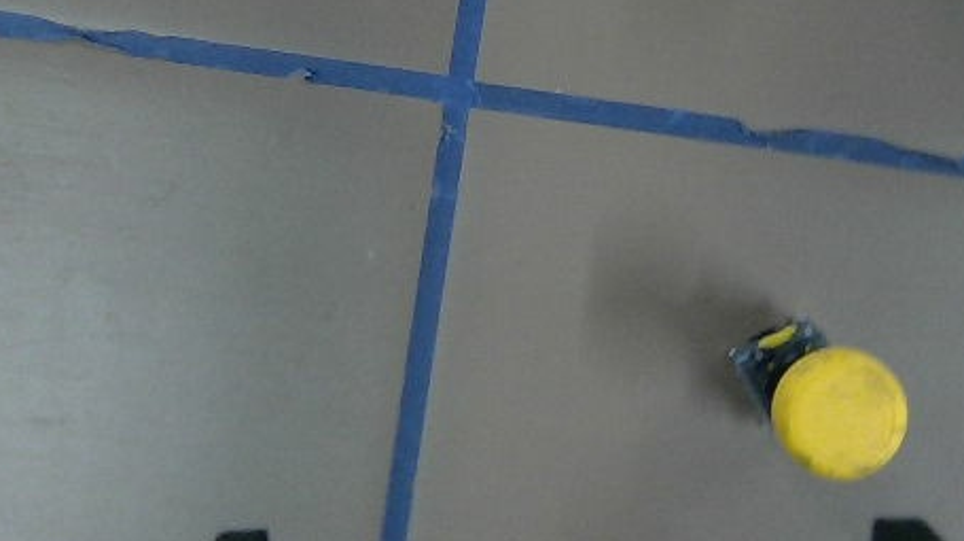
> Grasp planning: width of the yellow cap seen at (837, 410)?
It's about 3.9 cm across.
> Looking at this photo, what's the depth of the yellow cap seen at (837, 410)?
It's roughly 29.0 cm from the lens.
